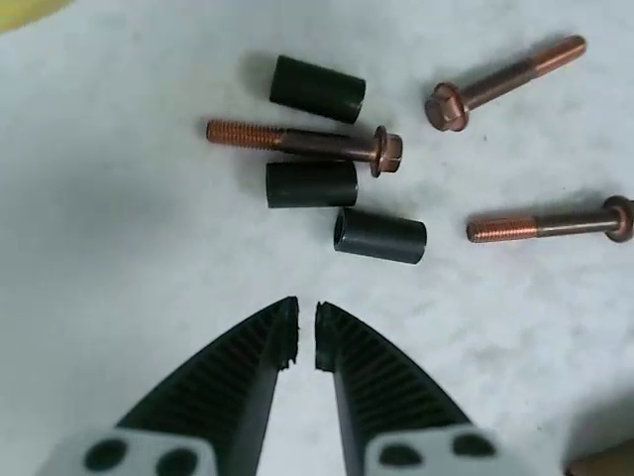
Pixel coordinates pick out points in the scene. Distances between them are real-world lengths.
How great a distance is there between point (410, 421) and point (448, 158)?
0.129m

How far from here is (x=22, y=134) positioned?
160 mm

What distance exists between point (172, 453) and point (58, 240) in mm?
124

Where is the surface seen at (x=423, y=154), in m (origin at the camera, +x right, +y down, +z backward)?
(0.041, -0.035, -0.187)

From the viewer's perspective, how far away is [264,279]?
0.182 m

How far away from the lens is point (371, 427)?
86mm

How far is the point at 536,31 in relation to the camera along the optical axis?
18.7 centimetres

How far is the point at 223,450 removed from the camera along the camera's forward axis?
7.9cm

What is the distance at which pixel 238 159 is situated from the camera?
6.87 inches

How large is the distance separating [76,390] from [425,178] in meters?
0.163

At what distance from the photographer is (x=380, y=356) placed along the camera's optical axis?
10.5 cm

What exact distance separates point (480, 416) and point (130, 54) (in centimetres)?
21.2

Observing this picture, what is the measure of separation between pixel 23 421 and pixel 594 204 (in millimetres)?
256

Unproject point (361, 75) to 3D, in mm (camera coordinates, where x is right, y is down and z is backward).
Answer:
(14, -64, -178)

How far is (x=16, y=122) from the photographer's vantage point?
0.160 m

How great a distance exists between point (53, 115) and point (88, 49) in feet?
0.088

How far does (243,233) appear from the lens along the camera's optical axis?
179mm

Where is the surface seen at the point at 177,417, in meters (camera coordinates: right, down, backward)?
(-0.028, 0.034, -0.085)
